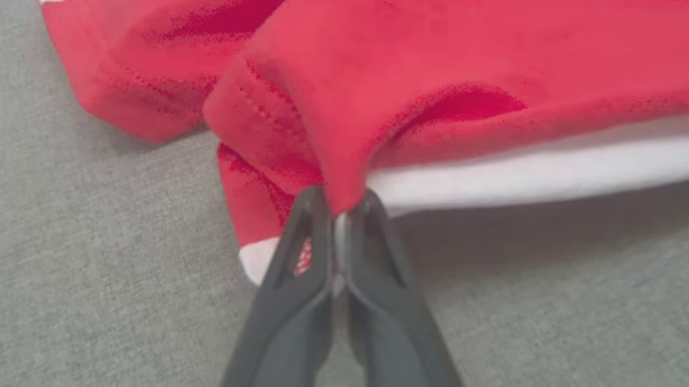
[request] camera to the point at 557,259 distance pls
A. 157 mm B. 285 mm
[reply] A
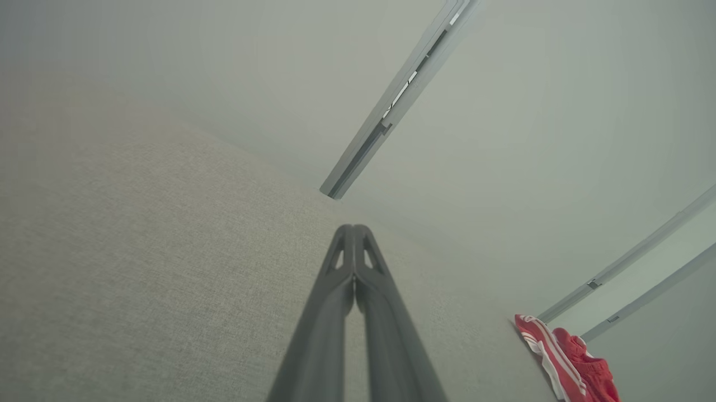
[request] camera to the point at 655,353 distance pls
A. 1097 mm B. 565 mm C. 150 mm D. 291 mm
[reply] A
